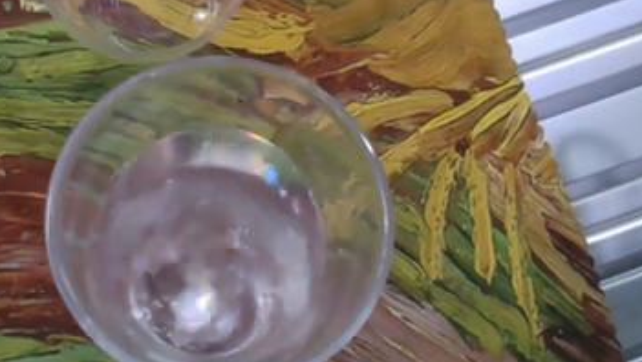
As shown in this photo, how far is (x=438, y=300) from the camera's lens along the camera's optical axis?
1.250 ft

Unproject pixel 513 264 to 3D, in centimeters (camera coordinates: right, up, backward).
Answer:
(8.6, -3.7, -38.6)

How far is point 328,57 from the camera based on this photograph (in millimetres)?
372

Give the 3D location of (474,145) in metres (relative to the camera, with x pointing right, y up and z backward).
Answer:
(0.069, 0.016, -0.383)

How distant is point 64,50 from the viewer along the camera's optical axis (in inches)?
13.93

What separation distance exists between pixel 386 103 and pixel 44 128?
0.153 metres

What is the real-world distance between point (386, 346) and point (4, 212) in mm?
180

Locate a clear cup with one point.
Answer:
[216, 234]

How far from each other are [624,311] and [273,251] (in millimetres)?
182

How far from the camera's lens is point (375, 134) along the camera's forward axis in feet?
1.222

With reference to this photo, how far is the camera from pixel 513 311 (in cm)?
38.6

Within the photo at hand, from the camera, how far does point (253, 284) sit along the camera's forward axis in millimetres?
302

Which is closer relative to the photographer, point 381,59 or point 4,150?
point 4,150

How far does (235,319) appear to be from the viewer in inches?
11.69

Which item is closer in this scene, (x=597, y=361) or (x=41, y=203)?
(x=41, y=203)

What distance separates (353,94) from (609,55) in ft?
0.392

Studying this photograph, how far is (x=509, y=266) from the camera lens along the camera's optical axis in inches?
15.19
